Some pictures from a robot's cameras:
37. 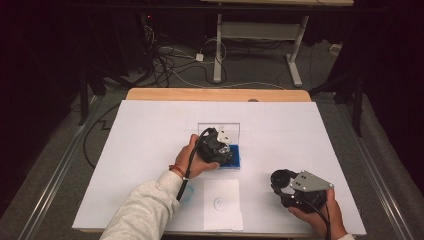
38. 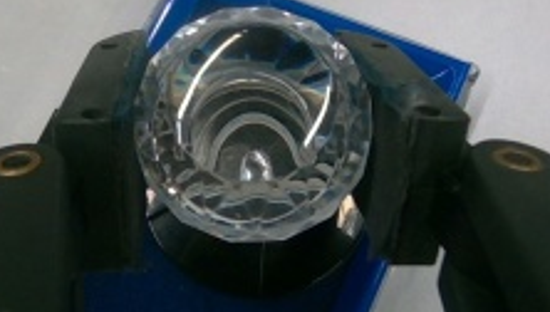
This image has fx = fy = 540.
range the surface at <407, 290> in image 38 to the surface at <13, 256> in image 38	10.7cm.
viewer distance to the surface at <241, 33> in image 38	10.1cm.
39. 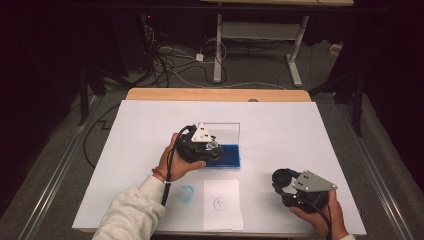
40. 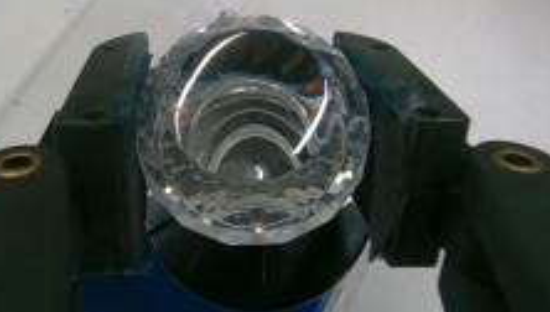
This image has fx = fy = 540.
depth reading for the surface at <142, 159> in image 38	9.0cm.
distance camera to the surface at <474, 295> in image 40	8.0cm.
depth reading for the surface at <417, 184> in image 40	8.7cm.
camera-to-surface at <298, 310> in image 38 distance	12.8cm.
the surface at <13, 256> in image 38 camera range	5.9cm.
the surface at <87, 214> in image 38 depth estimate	8.4cm.
